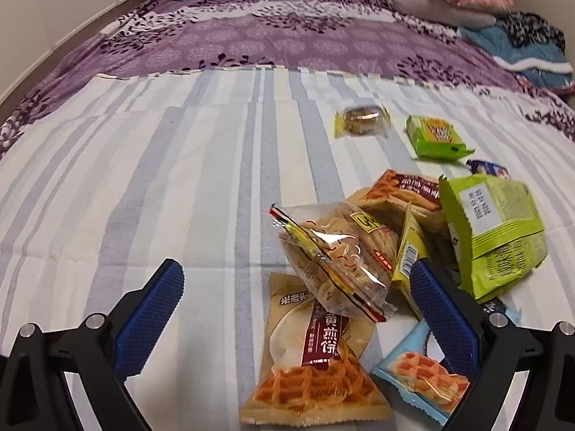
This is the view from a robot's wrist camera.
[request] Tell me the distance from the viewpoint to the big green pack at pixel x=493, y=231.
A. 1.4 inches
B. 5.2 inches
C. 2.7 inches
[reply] B
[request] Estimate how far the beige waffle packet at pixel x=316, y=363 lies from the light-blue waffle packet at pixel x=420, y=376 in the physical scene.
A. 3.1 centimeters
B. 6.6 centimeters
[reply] B
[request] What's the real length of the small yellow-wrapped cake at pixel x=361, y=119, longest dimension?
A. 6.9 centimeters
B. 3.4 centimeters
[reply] A
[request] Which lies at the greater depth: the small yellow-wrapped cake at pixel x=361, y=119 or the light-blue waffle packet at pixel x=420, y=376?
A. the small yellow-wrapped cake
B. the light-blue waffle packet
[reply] A
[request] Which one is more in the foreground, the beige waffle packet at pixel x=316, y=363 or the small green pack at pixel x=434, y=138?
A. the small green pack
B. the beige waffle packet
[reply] B
